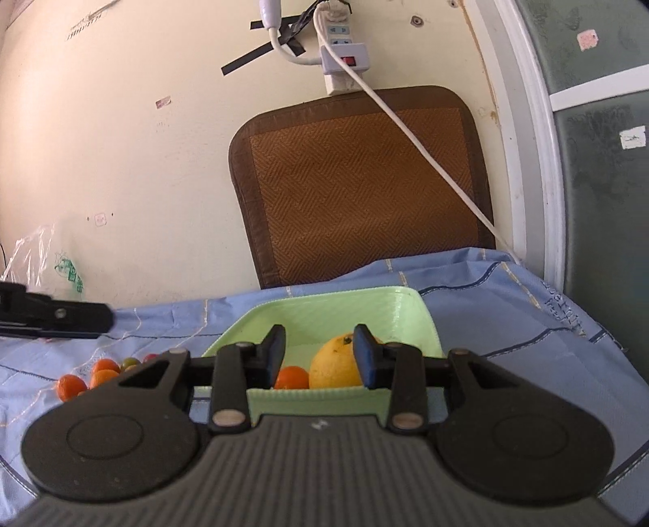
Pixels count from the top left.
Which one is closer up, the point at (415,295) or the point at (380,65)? the point at (415,295)
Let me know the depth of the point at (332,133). 15.7 in
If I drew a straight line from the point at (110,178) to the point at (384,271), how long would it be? 20.7 in
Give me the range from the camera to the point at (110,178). 18.3 in
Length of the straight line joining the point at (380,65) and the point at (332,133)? 5.7 in
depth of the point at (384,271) 17.1 in
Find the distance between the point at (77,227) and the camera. 19.4 in
